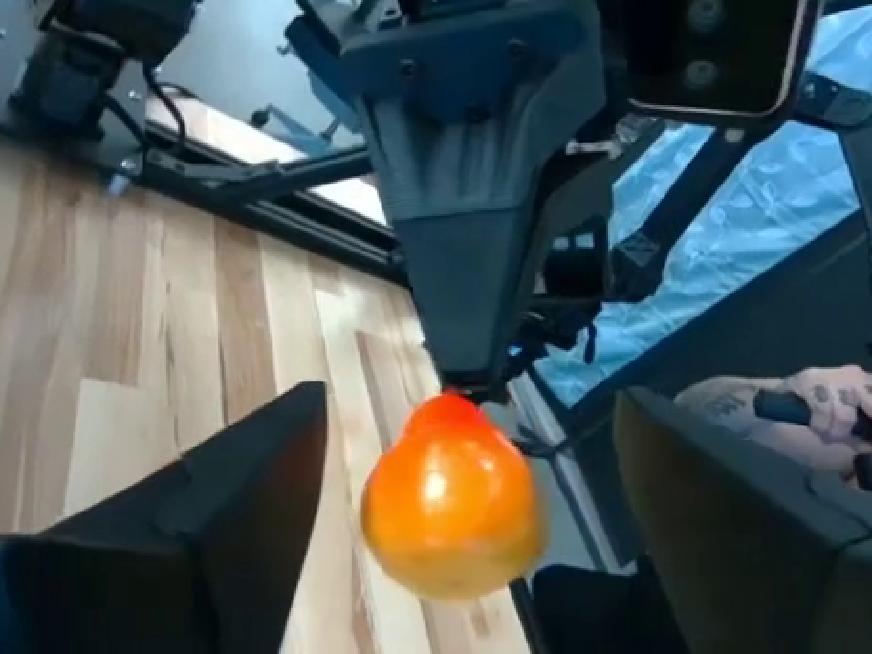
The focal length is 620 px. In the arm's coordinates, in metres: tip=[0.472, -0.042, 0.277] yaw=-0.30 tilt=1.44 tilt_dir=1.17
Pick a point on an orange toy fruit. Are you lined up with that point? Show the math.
Orange toy fruit: pixel (452, 511)
Going straight down, the gripper lands at: (463, 435)
Gap right in the picture ≈ 0.002 m
Gap up in the picture ≈ -0.012 m
Picture right, in the arm's axes = (cos(yaw), sin(yaw)) = (cos(-0.30), sin(-0.30)) = (0.955, -0.296)
Picture up, in the arm's axes = (-sin(yaw), cos(yaw)) = (0.296, 0.955)
Move = gap right · picture right + gap up · picture up = 0.002 · (0.955, -0.296) + (-0.012) · (0.296, 0.955) = (-0.002, -0.012) m
New position = tip + move = (0.472, -0.042) + (-0.002, -0.012) = (0.470, -0.054) m
Length of the move = √((-0.002)² + (-0.012)²) = 0.012 m
Lined up (within 0.02 m)? 0.012 < 0.02, so yes
